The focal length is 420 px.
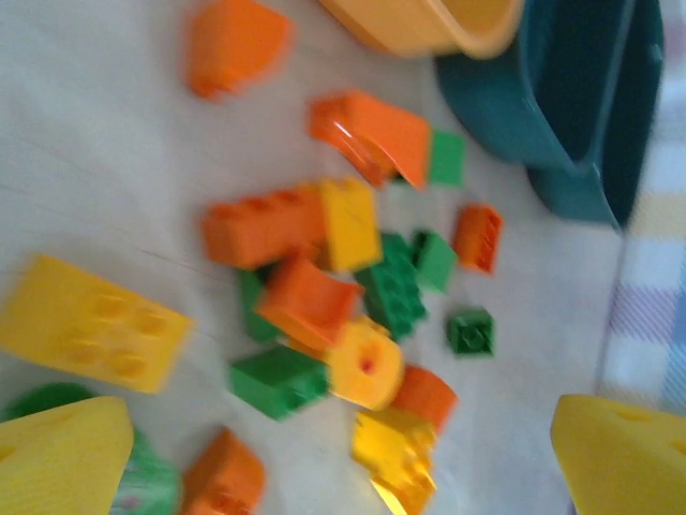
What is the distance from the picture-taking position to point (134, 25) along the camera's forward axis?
0.514ft

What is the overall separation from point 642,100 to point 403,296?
438 mm

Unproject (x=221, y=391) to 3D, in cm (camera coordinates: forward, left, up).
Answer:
(19.9, 5.5, -6.3)

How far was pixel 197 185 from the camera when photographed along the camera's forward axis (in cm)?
18.1

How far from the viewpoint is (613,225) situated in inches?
16.17

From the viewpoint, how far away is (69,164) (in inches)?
5.80

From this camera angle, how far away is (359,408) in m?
0.271

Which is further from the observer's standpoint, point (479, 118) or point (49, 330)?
point (479, 118)

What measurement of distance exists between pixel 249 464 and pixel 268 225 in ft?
0.375

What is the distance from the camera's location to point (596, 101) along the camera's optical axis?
1.142 feet

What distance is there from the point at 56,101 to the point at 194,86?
4.9 centimetres

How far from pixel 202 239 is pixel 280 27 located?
9.2cm

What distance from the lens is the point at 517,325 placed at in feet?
1.408

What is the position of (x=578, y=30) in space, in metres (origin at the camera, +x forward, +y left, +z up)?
(0.377, -0.219, 0.207)

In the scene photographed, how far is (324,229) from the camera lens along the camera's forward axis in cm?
19.1

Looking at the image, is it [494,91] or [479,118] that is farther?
[479,118]

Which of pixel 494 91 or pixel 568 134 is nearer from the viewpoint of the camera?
pixel 494 91

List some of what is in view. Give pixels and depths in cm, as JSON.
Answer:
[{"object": "long yellow studded brick", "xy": [90, 322], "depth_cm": 13.9}]
